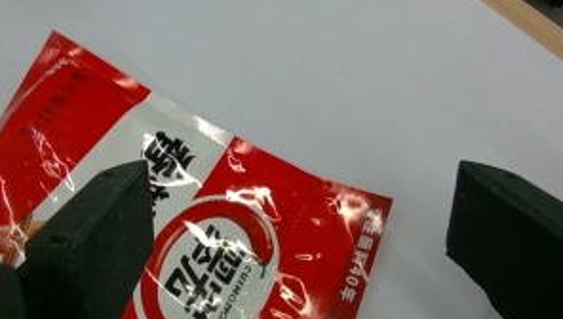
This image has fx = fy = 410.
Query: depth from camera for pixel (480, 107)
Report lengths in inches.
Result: Approximately 12.6 inches
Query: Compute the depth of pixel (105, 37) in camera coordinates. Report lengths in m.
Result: Approximately 0.272 metres
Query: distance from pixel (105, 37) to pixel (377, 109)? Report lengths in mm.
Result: Approximately 193 millimetres
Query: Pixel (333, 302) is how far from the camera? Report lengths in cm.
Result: Approximately 20.4 centimetres
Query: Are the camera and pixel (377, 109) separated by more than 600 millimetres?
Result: No
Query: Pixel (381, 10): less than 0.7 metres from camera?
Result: Yes
